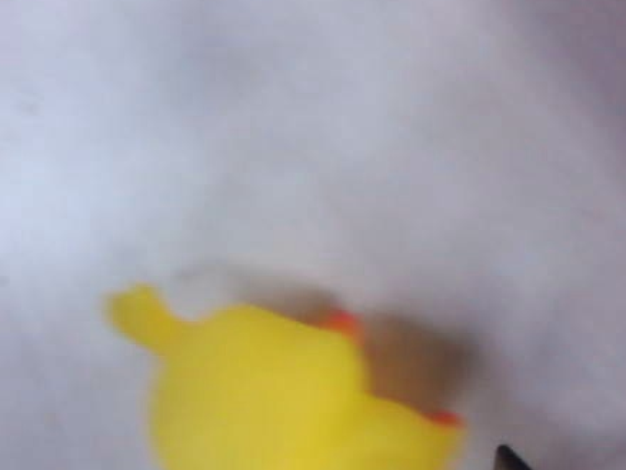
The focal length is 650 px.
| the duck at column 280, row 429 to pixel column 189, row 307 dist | 4.8 cm |
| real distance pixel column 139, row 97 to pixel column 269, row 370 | 7.4 cm |
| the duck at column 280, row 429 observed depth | 9.9 cm |
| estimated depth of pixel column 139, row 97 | 14.5 cm |
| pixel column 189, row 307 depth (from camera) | 14.0 cm |
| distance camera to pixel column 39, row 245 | 14.9 cm |
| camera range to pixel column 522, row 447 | 12.2 cm |
